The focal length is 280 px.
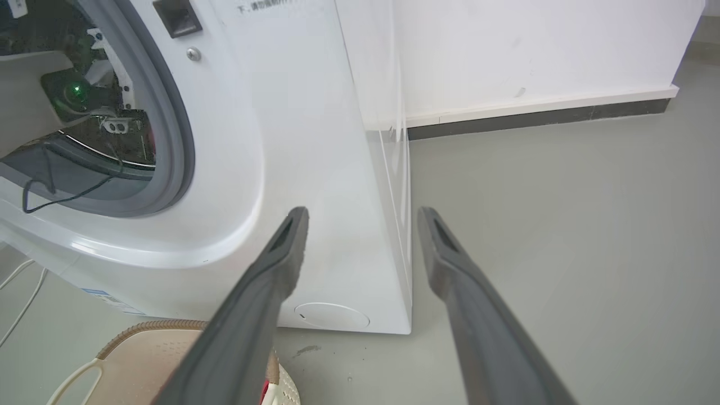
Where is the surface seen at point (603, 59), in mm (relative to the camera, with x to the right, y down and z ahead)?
(586, -333, 627)

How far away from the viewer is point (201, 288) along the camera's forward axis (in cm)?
40.7

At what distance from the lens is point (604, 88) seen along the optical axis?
67.0cm

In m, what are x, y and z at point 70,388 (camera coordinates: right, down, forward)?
(-0.397, 0.263, 0.351)

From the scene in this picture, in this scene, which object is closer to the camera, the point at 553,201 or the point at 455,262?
the point at 455,262

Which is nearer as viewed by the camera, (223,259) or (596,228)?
(223,259)

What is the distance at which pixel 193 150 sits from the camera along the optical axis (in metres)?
0.24

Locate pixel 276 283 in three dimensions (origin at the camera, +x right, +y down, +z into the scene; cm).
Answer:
(-2.4, 2.4, 8.0)

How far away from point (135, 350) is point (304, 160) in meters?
0.46

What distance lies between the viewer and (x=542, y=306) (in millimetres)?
448

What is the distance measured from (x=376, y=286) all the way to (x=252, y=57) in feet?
0.89

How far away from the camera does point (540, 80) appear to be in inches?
27.05

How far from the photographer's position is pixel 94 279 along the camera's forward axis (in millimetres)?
454

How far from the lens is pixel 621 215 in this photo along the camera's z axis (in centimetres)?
52.4

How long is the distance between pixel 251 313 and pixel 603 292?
584 millimetres

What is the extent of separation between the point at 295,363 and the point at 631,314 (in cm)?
55.1

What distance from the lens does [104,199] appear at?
325mm

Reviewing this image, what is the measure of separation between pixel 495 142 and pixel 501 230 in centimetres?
31.3

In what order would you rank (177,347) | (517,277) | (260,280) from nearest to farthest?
(260,280), (177,347), (517,277)

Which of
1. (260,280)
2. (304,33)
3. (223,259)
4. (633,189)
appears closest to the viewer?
(260,280)

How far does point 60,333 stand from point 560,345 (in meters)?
1.07

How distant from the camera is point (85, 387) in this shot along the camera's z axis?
0.36 metres

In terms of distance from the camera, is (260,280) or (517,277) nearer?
(260,280)
